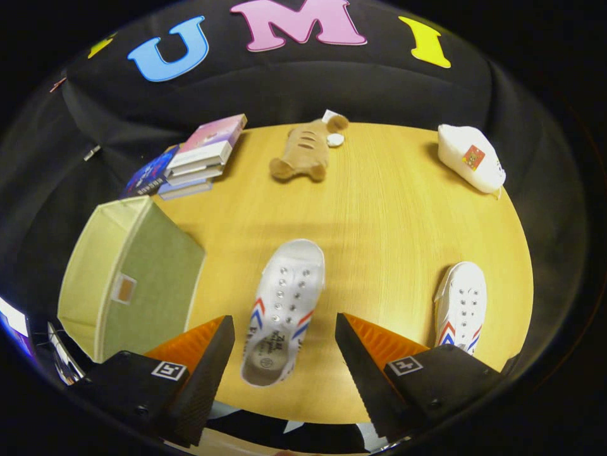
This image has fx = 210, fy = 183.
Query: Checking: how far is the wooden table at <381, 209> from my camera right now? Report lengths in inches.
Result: Its depth is about 14.1 in.
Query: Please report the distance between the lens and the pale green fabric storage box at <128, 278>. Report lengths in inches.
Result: The pale green fabric storage box at <128, 278> sits about 7.1 in away.
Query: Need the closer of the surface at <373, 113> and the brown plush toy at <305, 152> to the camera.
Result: The brown plush toy at <305, 152> is in front.
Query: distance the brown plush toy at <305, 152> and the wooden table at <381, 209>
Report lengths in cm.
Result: I'd say 20.1 cm.
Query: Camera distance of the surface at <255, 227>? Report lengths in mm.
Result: I'd say 383 mm.
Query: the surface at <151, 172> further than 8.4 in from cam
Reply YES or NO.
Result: YES
